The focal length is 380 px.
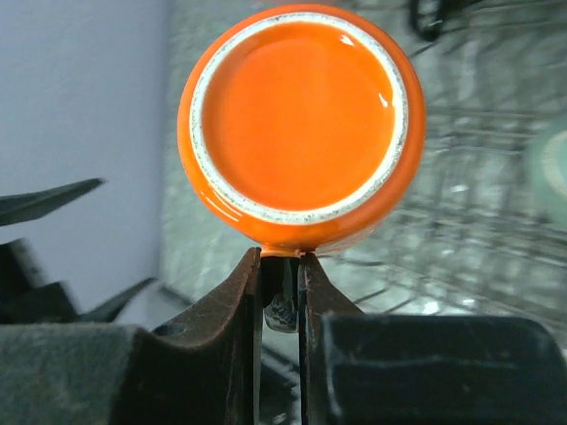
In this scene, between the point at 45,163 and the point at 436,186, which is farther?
the point at 45,163

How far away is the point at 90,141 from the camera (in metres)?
0.63

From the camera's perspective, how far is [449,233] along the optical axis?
13.85 inches

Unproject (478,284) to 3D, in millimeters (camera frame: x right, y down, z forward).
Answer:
(176, 65, 336)

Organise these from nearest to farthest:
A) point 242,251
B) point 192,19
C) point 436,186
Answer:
point 436,186
point 242,251
point 192,19

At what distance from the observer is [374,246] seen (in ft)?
1.34

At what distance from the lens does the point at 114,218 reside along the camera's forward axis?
0.69m

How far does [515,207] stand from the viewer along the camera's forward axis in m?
0.31

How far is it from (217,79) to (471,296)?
0.31m

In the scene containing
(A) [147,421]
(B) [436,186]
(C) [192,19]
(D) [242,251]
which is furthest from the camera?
(C) [192,19]

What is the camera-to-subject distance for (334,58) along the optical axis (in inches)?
4.85

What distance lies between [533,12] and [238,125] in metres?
0.30

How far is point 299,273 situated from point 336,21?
3.13 inches

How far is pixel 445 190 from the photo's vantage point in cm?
35.2

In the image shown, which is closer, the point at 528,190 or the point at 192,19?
the point at 528,190

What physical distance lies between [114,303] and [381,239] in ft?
0.85

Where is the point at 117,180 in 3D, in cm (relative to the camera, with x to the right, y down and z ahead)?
(-28.8, -5.5, 67.5)

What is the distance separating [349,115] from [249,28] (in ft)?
0.14

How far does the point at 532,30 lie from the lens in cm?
29.6

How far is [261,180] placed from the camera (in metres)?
0.12

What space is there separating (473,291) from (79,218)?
597mm

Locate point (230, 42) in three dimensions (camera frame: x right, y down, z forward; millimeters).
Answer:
(-17, -55, 124)

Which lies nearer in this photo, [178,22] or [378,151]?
[378,151]
